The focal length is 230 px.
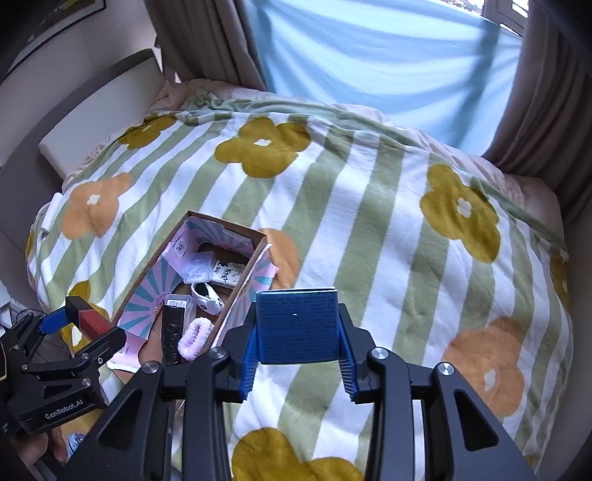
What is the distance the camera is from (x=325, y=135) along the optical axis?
1.875 feet

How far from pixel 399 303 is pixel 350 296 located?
98 mm

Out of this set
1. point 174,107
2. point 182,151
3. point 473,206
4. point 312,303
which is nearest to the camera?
point 312,303

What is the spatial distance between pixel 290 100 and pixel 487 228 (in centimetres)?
74.2

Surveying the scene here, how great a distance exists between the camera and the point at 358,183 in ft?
1.59

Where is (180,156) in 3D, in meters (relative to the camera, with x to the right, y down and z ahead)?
(-0.355, -0.293, 0.579)

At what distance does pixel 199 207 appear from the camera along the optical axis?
19.66 inches

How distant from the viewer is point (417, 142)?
54.3 cm

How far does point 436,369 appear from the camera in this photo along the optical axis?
61 mm

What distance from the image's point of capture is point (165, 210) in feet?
1.63

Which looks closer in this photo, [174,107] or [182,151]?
[182,151]

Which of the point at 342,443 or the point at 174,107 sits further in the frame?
the point at 174,107

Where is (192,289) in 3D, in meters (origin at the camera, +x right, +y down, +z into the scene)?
(-0.185, 0.065, 0.370)

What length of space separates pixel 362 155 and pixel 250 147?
1.001 feet

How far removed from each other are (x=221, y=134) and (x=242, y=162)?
8.63 inches

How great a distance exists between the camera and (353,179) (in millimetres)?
494

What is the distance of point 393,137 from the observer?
0.55 m

